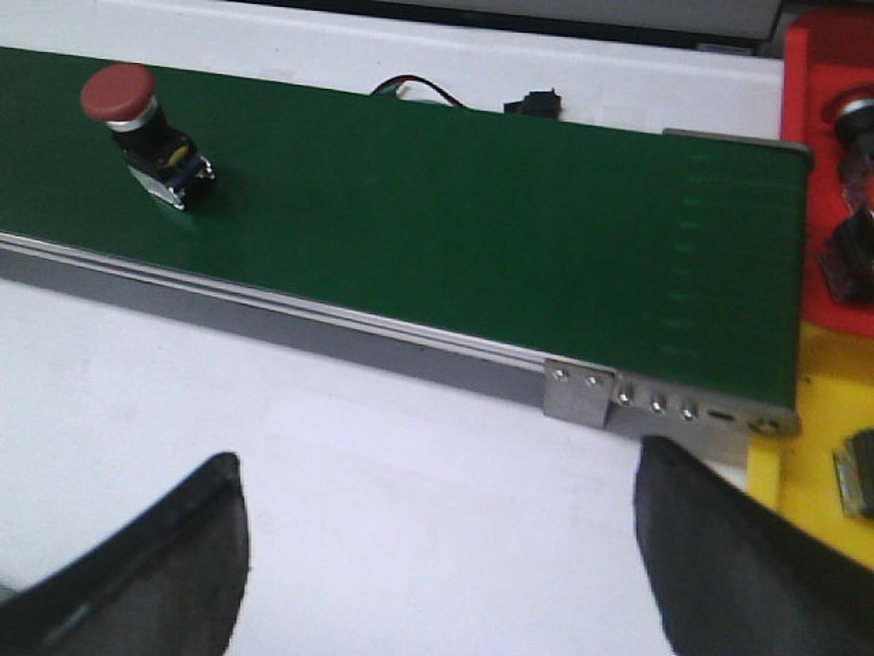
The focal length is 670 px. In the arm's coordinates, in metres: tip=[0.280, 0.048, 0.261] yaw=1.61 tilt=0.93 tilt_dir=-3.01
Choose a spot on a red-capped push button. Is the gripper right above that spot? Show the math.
Red-capped push button: pixel (116, 94)
Going straight down, the gripper lands at: (516, 653)
Error right in the picture ≈ -0.177 m
Error up in the picture ≈ 0.242 m
Picture right, in the arm's axes = (cos(yaw), sin(yaw)) = (cos(1.61), sin(1.61)) = (-0.039, 0.999)
Picture up, in the arm's axes = (-sin(yaw), cos(yaw)) = (-0.999, -0.039)
Move = error right × picture right + error up × picture up = -0.177 × (-0.039, 0.999) + 0.242 × (-0.999, -0.039) = (-0.235, -0.186) m
New position = tip + move = (0.280, 0.048) + (-0.235, -0.186) = (0.045, -0.138) m
Distance to move = √((-0.235)² + (-0.186)²) = 0.300 m
Lined up (within 0.02 m)? 0.300 ≥ 0.02, so no
